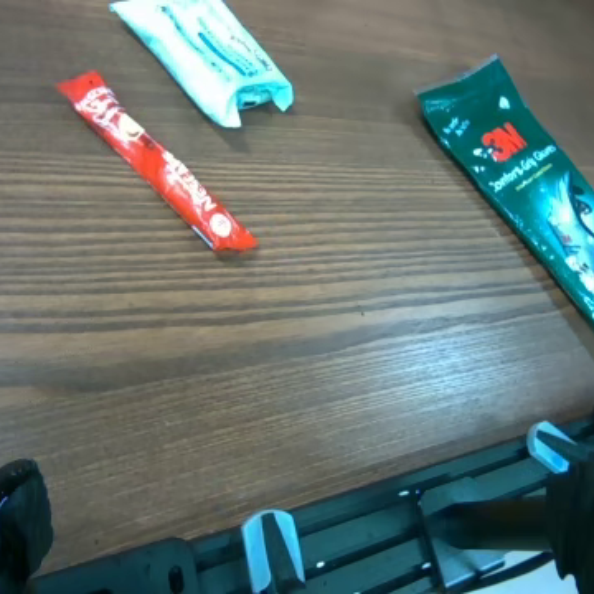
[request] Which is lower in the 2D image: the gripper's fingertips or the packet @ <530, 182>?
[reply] the gripper's fingertips
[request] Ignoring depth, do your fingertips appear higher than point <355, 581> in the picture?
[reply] yes
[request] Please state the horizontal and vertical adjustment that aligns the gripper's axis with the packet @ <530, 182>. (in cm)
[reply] 19.8 cm to the right, then 4.3 cm down
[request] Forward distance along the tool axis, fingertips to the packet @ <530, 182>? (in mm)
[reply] around 399 mm
